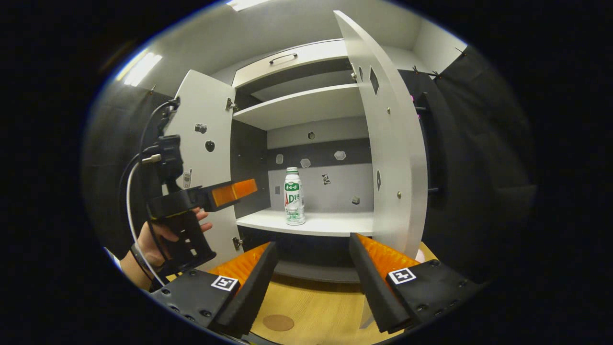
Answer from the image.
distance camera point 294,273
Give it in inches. 14.9 inches.
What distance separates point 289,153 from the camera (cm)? 65.6 centimeters.
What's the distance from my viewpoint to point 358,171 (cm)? 56.4 centimeters.
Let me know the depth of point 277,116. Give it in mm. 516 millimeters.
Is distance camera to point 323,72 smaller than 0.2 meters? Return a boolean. False
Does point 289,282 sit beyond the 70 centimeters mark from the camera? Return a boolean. False
